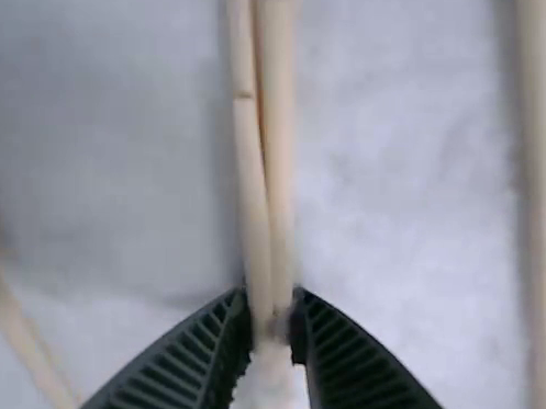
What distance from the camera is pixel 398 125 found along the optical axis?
123 mm

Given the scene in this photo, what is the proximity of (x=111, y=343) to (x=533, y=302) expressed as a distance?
126 mm

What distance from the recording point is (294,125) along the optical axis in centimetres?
12.3

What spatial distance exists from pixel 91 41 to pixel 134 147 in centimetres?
2.6

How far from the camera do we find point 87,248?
0.136 m

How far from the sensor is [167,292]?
0.473ft

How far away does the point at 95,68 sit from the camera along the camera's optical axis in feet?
0.371

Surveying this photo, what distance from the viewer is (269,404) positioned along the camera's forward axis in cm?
14.4

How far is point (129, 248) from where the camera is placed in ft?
0.448

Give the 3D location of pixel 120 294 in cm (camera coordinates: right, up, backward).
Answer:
(-4.4, -2.6, -14.4)

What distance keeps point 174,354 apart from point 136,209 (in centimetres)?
4.4

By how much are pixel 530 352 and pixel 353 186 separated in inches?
3.27

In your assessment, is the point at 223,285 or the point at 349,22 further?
the point at 223,285

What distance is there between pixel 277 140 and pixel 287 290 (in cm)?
3.9

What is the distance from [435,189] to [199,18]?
0.072 meters

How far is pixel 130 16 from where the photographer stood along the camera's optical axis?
108mm

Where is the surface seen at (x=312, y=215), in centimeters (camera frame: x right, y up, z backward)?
(1.1, -0.3, -13.5)

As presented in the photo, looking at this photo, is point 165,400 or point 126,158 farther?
point 126,158

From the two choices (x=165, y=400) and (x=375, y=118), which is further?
(x=375, y=118)

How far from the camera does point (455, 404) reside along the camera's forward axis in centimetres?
15.8

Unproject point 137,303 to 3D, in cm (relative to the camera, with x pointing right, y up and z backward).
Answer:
(-3.9, -2.9, -14.5)
